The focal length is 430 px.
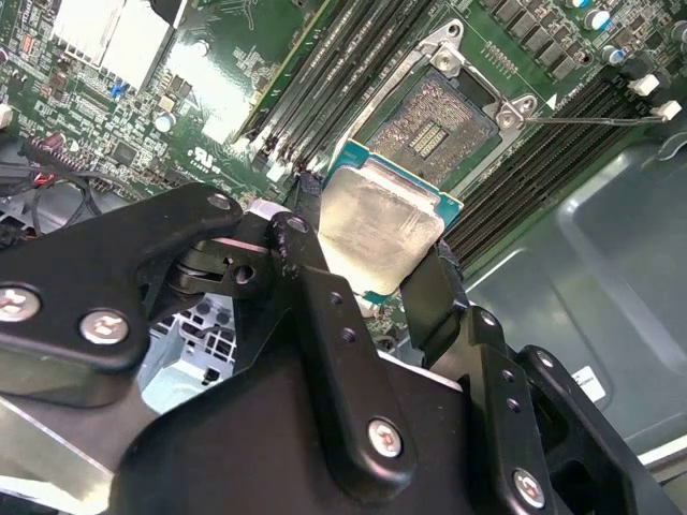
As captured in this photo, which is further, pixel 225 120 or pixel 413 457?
pixel 225 120

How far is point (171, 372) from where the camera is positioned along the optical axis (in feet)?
0.75

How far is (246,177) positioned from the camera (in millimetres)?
251

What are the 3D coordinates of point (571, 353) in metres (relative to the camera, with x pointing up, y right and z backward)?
(-0.046, 0.109, -0.200)

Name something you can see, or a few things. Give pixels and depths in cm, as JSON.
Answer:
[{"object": "cpu", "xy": [378, 227], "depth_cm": 14.3}]

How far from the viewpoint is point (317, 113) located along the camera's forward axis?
226 mm

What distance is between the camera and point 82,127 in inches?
9.25

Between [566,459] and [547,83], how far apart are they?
19.1 cm

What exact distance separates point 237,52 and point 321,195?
12.0 cm

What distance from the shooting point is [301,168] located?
244 mm

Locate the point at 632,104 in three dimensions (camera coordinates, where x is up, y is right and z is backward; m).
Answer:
(0.077, 0.149, -0.215)

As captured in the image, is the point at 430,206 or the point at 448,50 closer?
the point at 430,206

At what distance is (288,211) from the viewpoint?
4.64 inches

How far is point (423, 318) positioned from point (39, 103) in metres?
0.23

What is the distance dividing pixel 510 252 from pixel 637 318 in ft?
0.31

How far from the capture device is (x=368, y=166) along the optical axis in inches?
5.28

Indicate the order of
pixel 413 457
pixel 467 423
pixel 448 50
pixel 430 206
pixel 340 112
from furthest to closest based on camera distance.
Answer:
pixel 340 112, pixel 448 50, pixel 430 206, pixel 467 423, pixel 413 457

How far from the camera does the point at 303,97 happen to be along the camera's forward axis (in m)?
0.22
